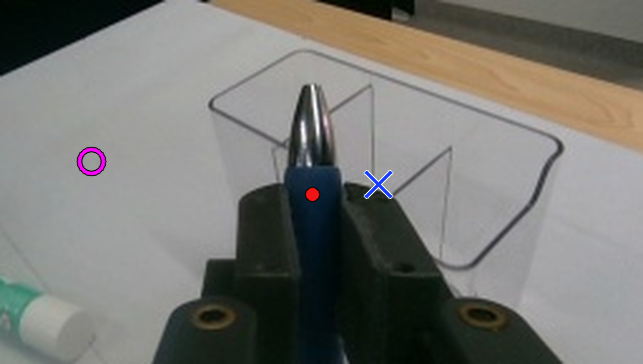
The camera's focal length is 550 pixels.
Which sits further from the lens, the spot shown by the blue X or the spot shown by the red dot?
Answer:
The spot shown by the blue X.
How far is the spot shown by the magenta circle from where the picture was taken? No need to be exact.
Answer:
38 cm.
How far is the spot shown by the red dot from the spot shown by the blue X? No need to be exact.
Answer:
17 cm.
